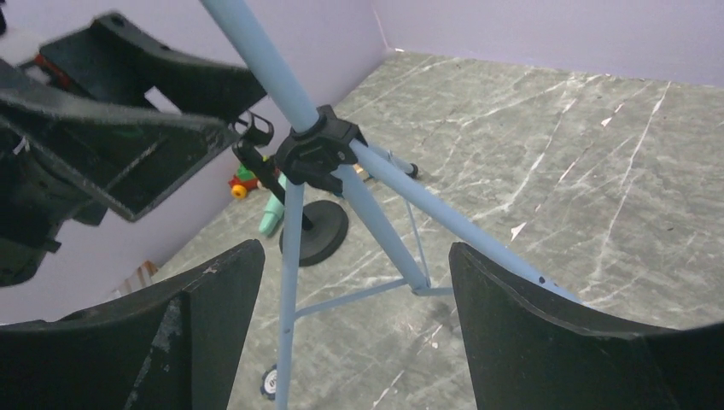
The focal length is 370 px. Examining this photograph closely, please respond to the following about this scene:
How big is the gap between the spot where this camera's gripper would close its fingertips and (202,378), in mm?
70

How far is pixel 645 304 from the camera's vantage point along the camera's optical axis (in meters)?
0.33

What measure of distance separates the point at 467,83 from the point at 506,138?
0.17 meters

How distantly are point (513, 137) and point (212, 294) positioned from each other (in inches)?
19.91

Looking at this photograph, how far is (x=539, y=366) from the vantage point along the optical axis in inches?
2.81

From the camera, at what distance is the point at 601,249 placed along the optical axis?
1.235 ft

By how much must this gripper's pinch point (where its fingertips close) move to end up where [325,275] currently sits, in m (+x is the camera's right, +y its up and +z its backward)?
(-0.054, -0.081, -0.364)

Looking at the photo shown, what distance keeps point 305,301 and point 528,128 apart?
39.4 cm

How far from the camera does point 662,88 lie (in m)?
0.47

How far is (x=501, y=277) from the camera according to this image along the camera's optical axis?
103mm

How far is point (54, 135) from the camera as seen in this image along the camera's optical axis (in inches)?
7.38

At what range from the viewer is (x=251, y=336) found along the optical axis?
0.50m

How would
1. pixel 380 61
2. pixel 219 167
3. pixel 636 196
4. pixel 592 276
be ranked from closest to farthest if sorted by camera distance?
pixel 592 276 < pixel 636 196 < pixel 219 167 < pixel 380 61

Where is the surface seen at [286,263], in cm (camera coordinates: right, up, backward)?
(-6.3, -4.6, -28.6)

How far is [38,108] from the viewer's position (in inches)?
6.85

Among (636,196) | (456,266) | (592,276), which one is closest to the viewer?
(456,266)

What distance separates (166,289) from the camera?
0.306 ft

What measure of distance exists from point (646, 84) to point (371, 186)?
0.40 metres

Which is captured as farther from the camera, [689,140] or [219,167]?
[219,167]

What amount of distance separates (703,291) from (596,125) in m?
0.24

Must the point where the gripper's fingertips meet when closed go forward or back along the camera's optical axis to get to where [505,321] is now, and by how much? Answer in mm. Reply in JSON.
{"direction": "back", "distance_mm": 60}

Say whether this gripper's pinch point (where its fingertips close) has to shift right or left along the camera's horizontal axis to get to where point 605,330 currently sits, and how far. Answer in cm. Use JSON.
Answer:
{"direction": "right", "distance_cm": 4.6}

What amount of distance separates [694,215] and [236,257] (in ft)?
1.42

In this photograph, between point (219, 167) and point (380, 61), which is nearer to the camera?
point (219, 167)

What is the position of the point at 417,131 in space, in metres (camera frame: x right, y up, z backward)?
(0.083, 0.121, -0.628)

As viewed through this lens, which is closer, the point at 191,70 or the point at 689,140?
the point at 191,70

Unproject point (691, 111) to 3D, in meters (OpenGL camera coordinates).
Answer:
(0.380, 0.108, -0.430)
